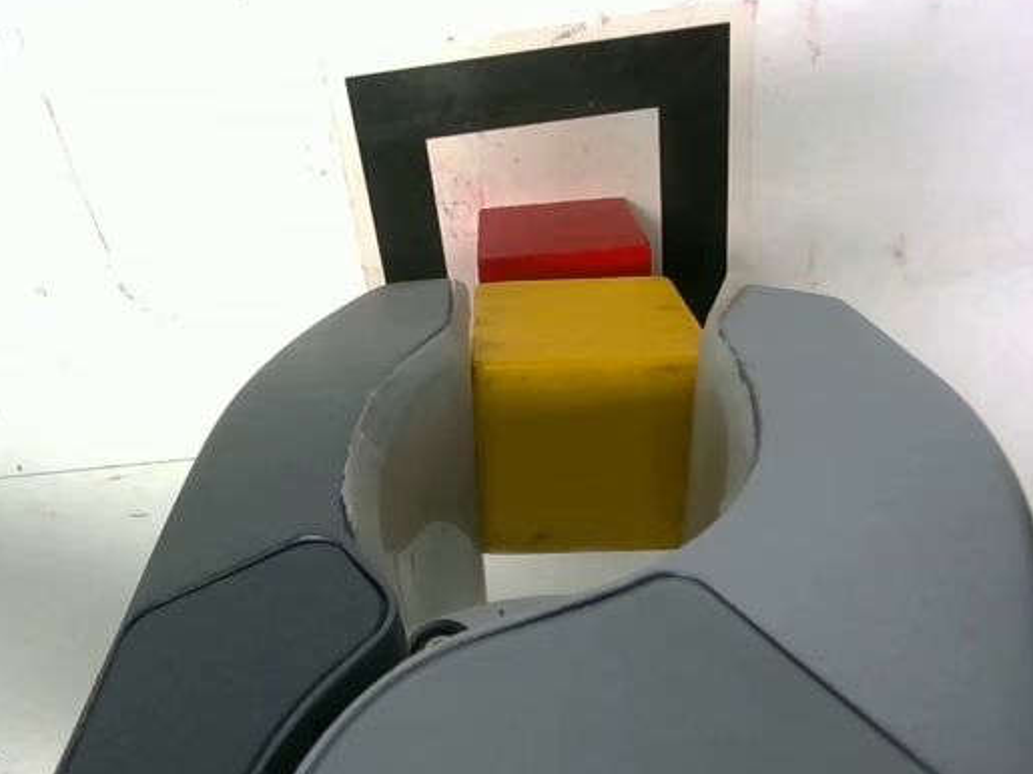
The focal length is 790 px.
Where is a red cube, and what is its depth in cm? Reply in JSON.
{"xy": [564, 241], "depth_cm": 18.5}
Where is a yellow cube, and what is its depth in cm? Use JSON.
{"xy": [584, 410], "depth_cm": 11.7}
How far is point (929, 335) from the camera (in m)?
0.233
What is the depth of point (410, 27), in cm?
19.5
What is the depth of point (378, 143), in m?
0.209
